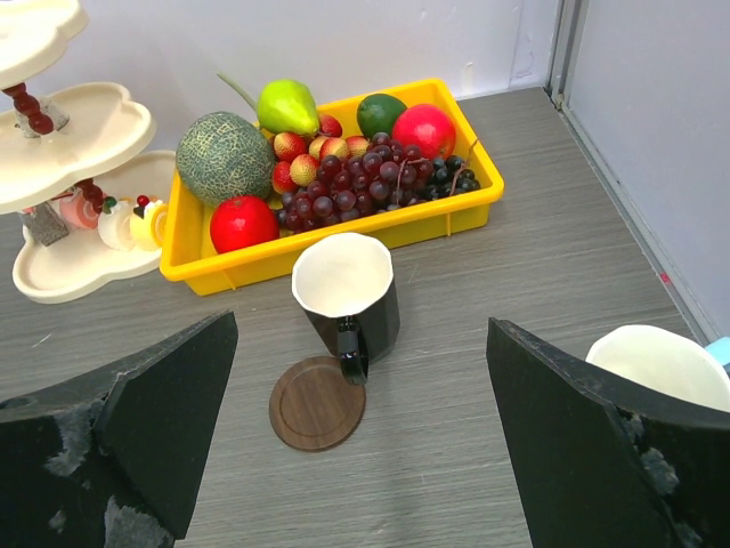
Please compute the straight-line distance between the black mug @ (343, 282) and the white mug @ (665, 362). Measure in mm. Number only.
236
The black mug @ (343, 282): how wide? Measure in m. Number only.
0.074
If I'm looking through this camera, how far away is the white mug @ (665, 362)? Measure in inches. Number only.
11.3
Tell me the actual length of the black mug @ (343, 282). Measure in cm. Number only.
11.7
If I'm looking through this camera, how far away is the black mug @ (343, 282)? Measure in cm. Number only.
37.5
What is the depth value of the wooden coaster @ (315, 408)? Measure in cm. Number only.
40.2
